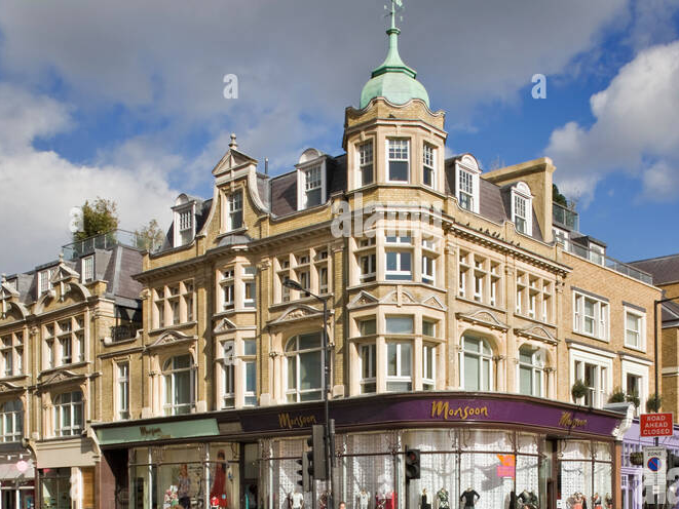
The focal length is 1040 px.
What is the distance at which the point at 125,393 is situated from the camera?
46.9 meters

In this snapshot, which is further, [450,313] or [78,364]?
[78,364]

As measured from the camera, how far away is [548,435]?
38.3 meters

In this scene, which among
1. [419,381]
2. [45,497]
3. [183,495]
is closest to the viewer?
[419,381]

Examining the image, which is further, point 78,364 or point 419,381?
point 78,364

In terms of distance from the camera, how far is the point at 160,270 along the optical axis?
4454 centimetres

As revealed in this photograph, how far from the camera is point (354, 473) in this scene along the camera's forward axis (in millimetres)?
35693

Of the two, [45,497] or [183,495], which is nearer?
[183,495]

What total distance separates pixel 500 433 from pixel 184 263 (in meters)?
15.3

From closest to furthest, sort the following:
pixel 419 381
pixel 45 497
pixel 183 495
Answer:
pixel 419 381 < pixel 183 495 < pixel 45 497

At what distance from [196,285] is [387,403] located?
475 inches

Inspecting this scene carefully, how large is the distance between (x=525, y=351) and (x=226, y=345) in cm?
1167

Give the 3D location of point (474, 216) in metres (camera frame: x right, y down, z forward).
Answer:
(4.85, -1.39, 37.34)

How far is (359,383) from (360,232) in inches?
205

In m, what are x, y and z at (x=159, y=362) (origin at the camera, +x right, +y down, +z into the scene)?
(-7.68, 4.64, 44.96)

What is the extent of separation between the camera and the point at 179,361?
44009mm

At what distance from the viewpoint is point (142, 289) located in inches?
1951

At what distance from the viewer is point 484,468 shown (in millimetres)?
34968

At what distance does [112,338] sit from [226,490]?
11053 mm

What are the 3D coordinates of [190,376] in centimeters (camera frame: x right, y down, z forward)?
(-612, 502, 4319)

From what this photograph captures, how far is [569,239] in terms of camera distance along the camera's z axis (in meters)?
43.3

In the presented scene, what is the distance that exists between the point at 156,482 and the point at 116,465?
3.64 meters

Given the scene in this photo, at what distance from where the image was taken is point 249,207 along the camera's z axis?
4136 cm
